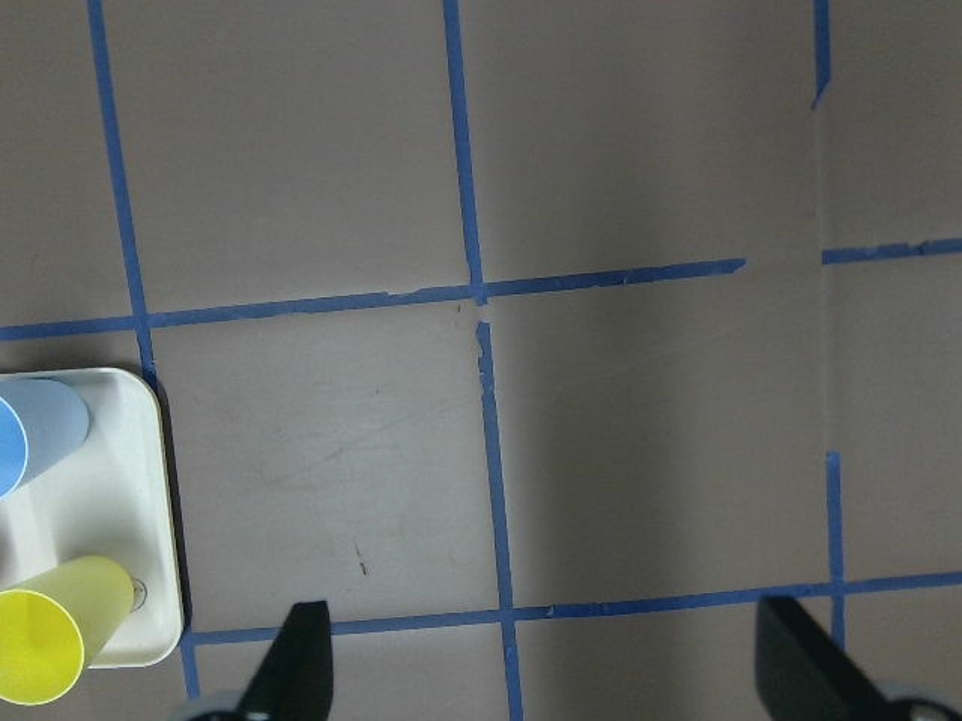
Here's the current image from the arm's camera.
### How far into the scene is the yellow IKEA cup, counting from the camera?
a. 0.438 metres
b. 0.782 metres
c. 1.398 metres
a

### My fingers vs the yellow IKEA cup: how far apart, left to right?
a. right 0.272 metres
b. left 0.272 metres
b

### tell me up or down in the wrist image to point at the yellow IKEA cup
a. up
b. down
b

